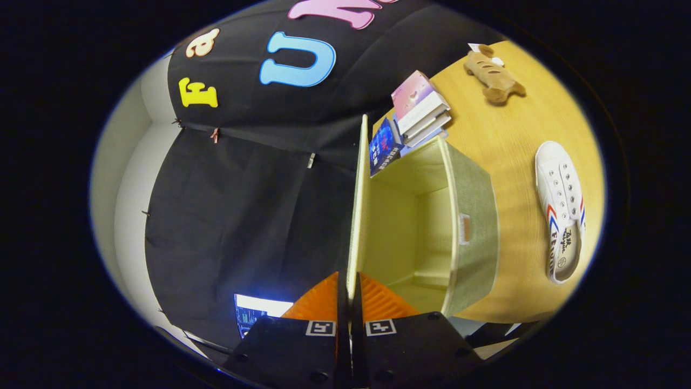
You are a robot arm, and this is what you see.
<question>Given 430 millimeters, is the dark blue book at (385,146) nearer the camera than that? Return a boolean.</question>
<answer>false</answer>
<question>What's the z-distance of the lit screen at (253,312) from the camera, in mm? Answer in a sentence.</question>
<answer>The lit screen at (253,312) is at a depth of 641 millimeters.</answer>
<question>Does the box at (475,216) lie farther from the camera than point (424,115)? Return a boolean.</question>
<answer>false</answer>
